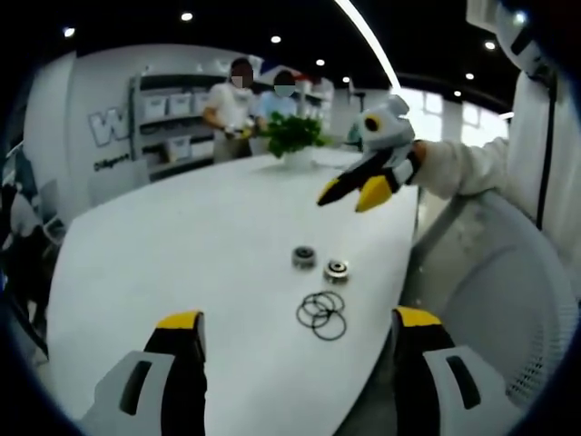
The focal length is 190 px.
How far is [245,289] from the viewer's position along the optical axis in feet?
0.881

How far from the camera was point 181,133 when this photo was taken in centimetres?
217.7

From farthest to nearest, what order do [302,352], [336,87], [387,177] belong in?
[336,87]
[387,177]
[302,352]

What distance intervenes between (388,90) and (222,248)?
5.605 metres

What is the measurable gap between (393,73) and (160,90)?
4.315m

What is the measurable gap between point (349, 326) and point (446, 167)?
0.925ft

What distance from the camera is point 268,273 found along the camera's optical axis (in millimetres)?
301

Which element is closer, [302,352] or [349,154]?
[302,352]

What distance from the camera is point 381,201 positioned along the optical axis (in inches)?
8.16

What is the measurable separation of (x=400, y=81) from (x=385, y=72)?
1.793 ft

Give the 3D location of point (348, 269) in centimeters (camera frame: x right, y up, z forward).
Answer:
(8.1, -7.2, 28.3)

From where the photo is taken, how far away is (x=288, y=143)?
0.876 m

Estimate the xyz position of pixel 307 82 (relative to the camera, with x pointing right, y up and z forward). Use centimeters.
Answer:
(23.9, 274.1, 304.8)

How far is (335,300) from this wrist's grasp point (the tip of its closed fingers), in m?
0.156

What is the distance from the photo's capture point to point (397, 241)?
38.6cm

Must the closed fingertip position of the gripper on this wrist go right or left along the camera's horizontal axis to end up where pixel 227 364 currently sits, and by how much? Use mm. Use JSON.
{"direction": "left", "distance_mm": 78}

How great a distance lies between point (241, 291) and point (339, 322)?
14.6 cm

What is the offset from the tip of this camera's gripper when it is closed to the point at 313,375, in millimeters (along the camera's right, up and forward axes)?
(16, -102, 40)

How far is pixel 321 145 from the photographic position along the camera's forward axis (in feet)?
2.960

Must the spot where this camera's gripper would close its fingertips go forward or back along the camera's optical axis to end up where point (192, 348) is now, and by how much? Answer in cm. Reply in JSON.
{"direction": "back", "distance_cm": 5.0}

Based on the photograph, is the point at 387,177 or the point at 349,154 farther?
the point at 349,154

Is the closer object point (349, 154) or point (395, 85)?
point (349, 154)

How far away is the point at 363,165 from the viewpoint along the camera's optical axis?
26.1 centimetres

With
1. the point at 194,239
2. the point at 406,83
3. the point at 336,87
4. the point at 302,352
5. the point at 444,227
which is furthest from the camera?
the point at 336,87

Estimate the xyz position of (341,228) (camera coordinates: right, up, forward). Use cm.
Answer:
(10.8, -1.4, 43.6)

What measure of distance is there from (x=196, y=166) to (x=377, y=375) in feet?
9.918

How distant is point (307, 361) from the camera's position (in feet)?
0.559
